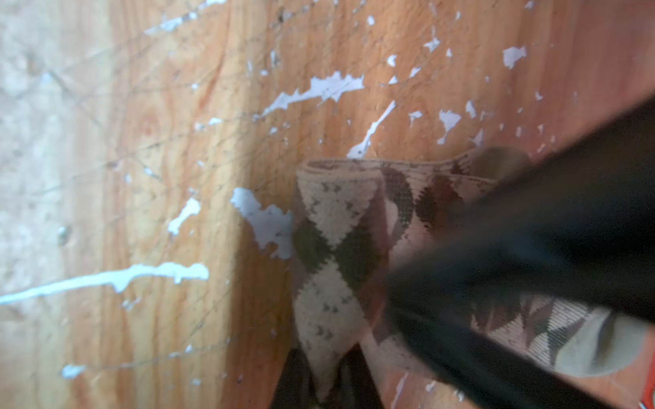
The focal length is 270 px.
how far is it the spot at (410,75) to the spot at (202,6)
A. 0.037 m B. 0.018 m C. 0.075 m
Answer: C.
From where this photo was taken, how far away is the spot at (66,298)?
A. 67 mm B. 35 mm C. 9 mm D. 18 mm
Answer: A.
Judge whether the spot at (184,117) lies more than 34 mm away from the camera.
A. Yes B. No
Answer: A.
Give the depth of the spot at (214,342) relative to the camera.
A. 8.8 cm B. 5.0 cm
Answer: A.
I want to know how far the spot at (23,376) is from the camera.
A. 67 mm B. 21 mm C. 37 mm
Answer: A.
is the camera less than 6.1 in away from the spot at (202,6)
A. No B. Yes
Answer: B.
